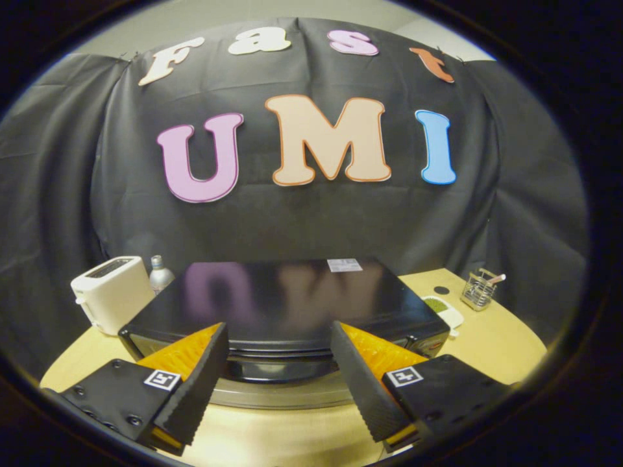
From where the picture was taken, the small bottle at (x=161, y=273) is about 41.5 centimeters away.
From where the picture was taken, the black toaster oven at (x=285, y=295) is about 22.1 centimeters away.
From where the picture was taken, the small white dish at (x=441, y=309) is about 42.6 centimeters away.
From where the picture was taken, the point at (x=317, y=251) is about 65.4 centimeters away.
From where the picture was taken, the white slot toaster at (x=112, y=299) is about 29.8 centimeters away.
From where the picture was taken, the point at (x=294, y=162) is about 56.6 centimeters away.
